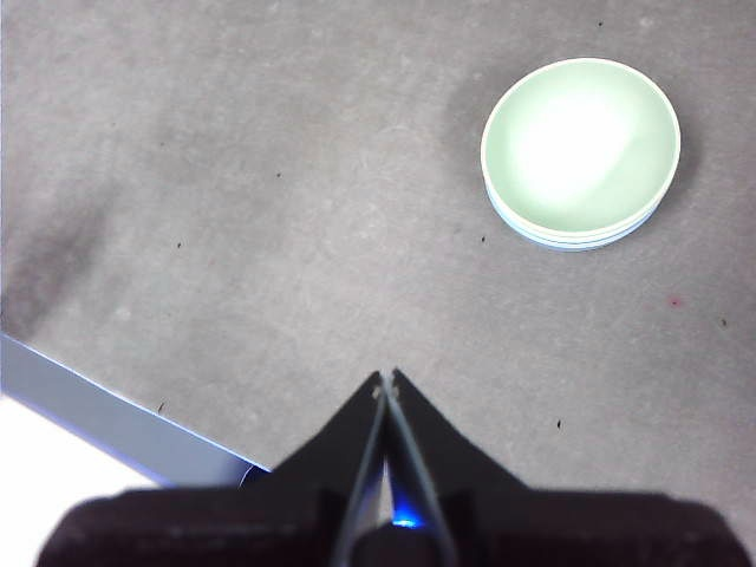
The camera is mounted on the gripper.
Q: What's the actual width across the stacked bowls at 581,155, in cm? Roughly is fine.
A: 14 centimetres
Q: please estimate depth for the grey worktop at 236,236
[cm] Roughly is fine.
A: 52 centimetres
